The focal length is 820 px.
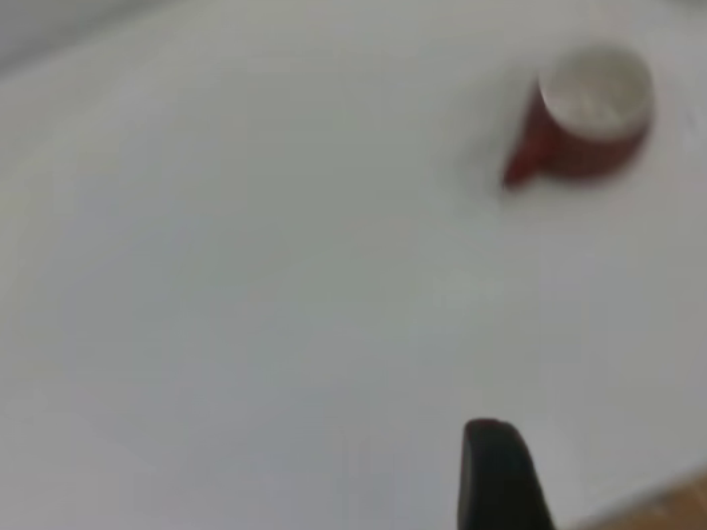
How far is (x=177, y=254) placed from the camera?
2.245ft

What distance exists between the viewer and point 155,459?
62.7cm

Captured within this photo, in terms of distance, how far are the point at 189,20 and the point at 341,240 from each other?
0.264 meters

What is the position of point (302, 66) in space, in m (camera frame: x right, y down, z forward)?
(-0.045, -0.176, 0.729)

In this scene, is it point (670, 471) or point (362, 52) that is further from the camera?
point (362, 52)

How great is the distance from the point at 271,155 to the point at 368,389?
221 mm

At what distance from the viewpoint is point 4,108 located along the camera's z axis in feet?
2.471

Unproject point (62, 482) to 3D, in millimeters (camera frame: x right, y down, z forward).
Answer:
(-225, 169, 629)

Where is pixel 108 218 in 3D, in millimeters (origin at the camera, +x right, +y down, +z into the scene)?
(-210, -40, 703)

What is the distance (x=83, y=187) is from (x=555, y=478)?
458 millimetres

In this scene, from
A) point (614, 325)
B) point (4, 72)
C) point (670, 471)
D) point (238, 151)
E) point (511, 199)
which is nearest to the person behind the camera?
point (670, 471)

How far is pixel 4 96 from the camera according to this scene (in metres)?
0.758

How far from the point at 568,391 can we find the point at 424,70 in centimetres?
29.9

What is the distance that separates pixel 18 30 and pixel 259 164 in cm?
25.0

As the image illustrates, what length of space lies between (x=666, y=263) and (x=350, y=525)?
309mm

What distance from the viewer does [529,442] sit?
1.961 ft

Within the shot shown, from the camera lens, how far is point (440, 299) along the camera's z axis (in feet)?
2.109

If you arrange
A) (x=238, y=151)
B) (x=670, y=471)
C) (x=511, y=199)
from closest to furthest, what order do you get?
(x=670, y=471), (x=511, y=199), (x=238, y=151)

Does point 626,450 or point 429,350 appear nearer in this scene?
point 626,450

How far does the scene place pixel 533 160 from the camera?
0.602 meters

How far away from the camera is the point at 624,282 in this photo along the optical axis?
63.0 centimetres

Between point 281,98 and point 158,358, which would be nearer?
point 158,358

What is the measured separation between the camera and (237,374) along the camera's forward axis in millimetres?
642
